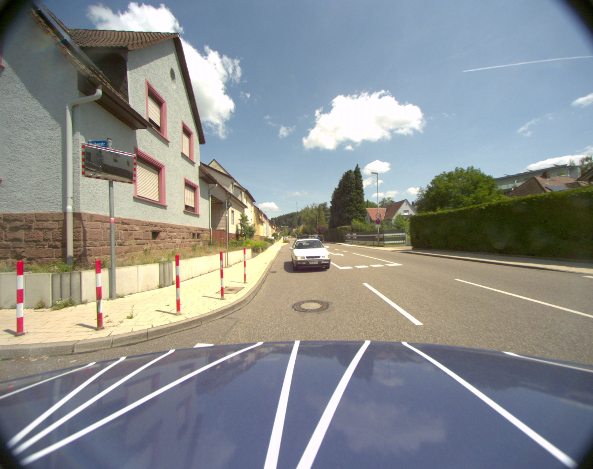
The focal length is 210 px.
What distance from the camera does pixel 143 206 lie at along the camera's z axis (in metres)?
7.58

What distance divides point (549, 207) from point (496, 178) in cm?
6304

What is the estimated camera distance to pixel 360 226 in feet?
115

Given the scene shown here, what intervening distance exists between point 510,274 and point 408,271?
316cm

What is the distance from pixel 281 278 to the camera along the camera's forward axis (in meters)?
8.49

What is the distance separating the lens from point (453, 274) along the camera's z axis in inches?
303

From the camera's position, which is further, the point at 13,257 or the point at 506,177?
the point at 506,177

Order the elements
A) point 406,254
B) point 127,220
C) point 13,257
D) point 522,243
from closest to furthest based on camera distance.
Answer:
point 13,257, point 127,220, point 522,243, point 406,254

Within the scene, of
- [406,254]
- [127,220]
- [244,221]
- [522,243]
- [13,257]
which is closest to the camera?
[13,257]

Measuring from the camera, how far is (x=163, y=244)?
8.68 meters

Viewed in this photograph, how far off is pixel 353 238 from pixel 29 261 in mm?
34960

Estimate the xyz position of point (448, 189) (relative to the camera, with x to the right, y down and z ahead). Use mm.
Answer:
(36430, -11296, 50132)

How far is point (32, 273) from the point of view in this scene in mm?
4968

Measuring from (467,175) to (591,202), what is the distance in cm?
5090

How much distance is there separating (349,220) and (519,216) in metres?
29.4

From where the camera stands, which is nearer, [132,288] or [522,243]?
[132,288]

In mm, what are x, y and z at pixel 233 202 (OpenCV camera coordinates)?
(-6374, -3392, 20682)

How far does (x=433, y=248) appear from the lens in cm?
1453

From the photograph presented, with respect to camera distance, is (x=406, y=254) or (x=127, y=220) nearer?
(x=127, y=220)

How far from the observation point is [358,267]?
1004cm

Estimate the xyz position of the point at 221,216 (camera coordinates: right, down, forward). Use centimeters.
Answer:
(-663, -178, 1805)

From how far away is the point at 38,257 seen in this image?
5020 mm

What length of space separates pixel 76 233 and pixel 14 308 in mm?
1784
